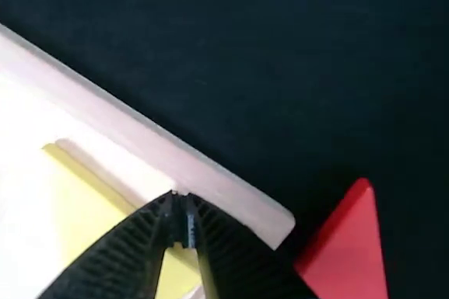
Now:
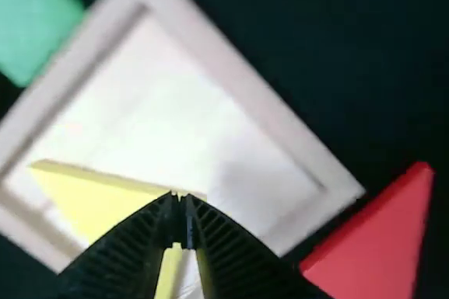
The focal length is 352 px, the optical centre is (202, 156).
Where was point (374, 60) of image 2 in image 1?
[272, 74]
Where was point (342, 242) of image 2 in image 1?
hidden
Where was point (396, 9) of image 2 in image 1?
[283, 8]
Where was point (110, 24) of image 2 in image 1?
out of view
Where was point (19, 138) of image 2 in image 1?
out of view
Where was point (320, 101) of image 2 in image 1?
[221, 132]
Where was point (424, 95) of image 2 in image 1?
[347, 103]
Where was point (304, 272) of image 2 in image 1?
out of view
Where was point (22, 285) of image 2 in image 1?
out of view
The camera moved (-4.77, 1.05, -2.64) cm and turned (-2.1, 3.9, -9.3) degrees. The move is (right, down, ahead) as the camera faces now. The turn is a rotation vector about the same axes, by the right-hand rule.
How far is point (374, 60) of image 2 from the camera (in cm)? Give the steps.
Match in image 1: (272, 74)
Lens distortion: small
Without the rotation = (272, 74) rotated by (2.1, -3.9, 9.3) degrees = (261, 72)
Shift in x = 261 − 374 = -113 px
Pixels from centre = 261 − 202 = 59 px
Depth = (focal length × move right − pixels from centre × move ahead) ÷ shift = (352 × (-4.77) − 59 × (-2.64)) ÷ (-113) = (-1679.04 − (-155.76)) ÷ (-113) = -1523.28 ÷ (-113) = 13.5 cm
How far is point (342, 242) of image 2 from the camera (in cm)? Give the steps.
Match in image 1: hidden, so can't triangulate
Depth by eye ≈ 16.0 cm
